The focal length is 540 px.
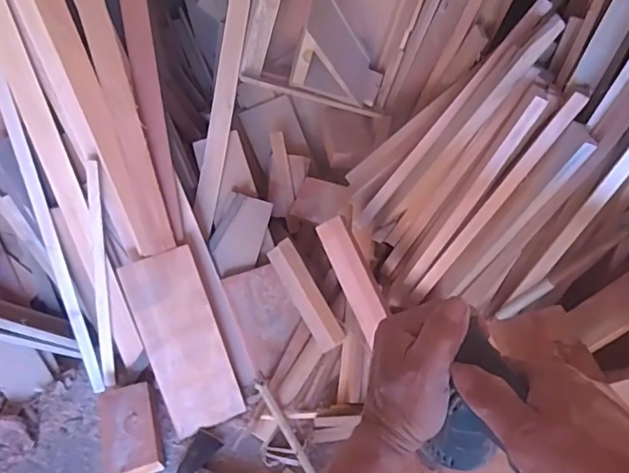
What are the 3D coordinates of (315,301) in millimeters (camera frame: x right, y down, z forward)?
(3, 170, 1411)

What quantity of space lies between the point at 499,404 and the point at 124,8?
4.063 ft

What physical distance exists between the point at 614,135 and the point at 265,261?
34.31 inches

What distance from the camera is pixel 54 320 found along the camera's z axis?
4.672ft

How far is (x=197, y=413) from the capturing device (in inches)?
54.45

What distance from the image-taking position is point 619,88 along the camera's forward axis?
3.221 feet

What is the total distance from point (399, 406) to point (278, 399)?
3.290 feet

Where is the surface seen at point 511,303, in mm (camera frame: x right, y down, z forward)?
(401, 136, 1096)

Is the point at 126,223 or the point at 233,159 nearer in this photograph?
the point at 126,223

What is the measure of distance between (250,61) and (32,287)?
0.864 metres

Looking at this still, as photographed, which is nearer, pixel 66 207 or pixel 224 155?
pixel 66 207

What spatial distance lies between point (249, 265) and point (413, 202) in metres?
0.472

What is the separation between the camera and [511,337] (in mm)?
742

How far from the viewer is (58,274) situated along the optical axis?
52.94 inches

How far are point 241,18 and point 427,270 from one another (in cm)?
83.3

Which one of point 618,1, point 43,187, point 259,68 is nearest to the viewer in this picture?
point 618,1

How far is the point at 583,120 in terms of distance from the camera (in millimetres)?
1035

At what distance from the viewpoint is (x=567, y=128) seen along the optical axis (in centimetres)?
103.4

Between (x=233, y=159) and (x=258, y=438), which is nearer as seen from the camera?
(x=258, y=438)

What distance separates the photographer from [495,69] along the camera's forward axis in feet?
3.804

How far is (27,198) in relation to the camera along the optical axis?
1298mm

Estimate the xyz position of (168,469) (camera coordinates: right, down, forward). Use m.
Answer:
(-0.358, 0.570, 1.308)

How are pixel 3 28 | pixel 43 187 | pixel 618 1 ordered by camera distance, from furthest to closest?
1. pixel 43 187
2. pixel 3 28
3. pixel 618 1
